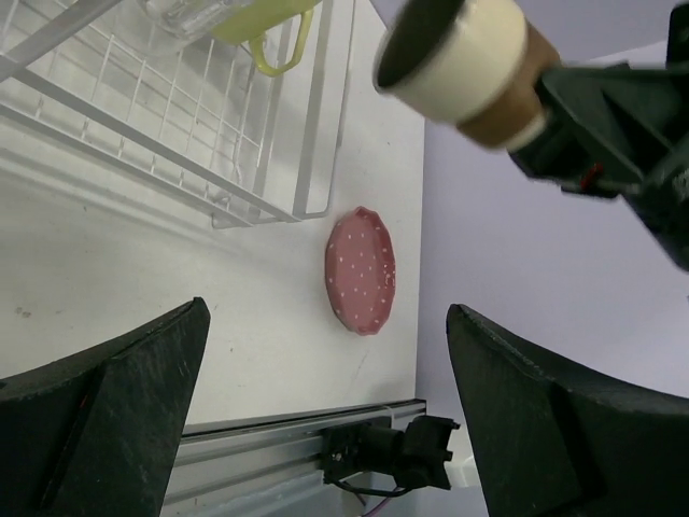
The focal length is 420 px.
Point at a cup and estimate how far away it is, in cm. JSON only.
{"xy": [465, 61], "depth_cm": 19.5}
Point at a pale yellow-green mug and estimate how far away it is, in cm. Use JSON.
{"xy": [250, 22], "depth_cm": 34.3}
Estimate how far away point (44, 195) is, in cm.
28.9
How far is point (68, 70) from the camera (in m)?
0.305
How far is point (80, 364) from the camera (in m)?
0.089
